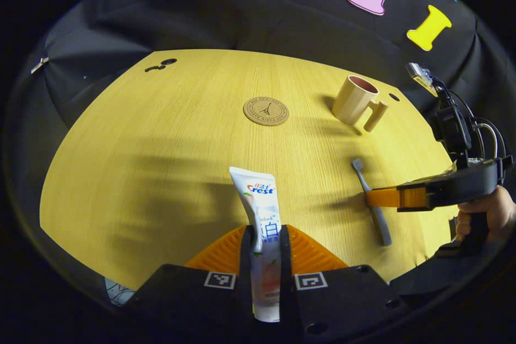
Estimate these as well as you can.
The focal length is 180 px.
Going by the photo, to move the toothpaste at (255,184) to where the beige cup at (358,93) is, would you go right or left?
Answer: right
Relative to the round coaster at (265,109), which way is the beige cup at (358,93) in the photo: right or left?
Answer: right
In this gripper camera view, is the round coaster at (265,109) too wide to fit between fingers that open to 8 inches?
Answer: no
Pretend the robot grabs the round coaster at (265,109) and brings it to the toothbrush at (358,165). Does the gripper carry it left or right in the frame?
Answer: right
Tell me whether the round coaster at (265,109) needs to go down or up in the image to reach the toothpaste at (255,184).
Answer: down
From the camera's point of view, does the beige cup at (358,93) need to move closer or farther to get to the toothpaste at (255,184)?
Answer: closer
